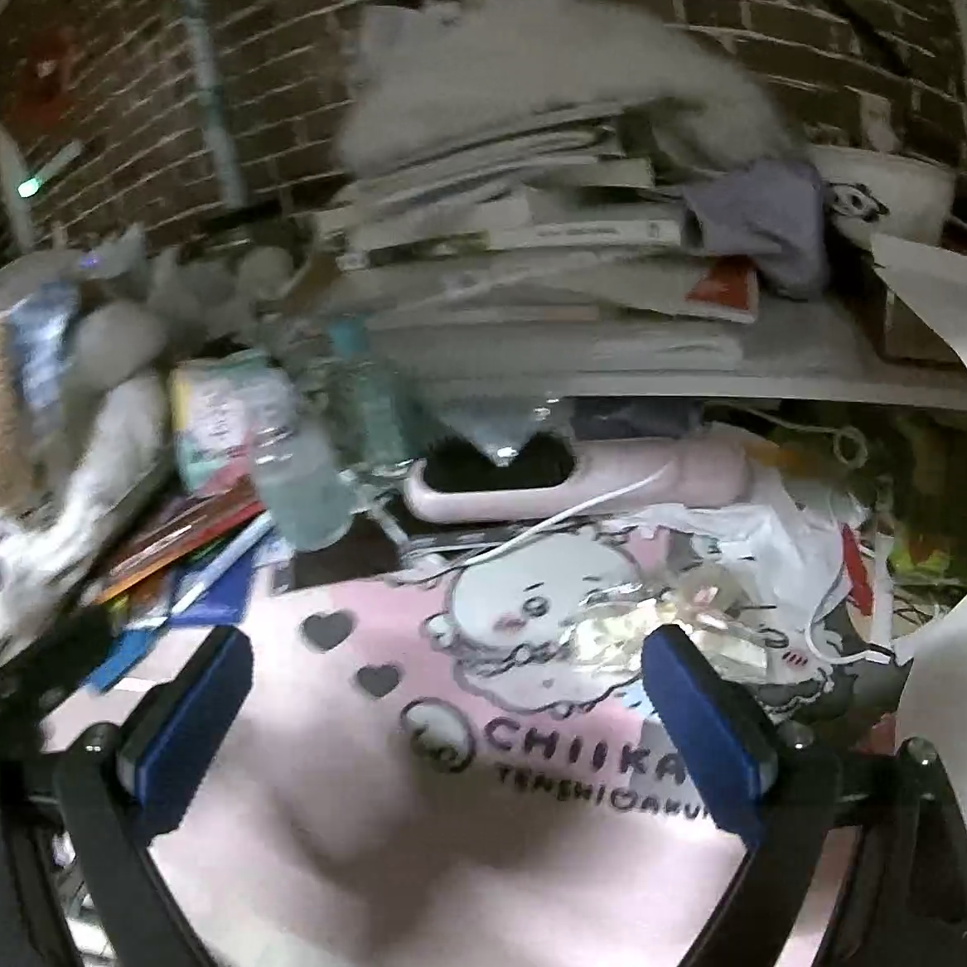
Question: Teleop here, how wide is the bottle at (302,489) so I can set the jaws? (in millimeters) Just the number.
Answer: 47

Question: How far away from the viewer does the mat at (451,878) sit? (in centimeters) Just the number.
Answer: 14.9

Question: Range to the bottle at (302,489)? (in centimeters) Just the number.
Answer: 26.3

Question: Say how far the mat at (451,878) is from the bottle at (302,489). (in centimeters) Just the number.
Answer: 20.2

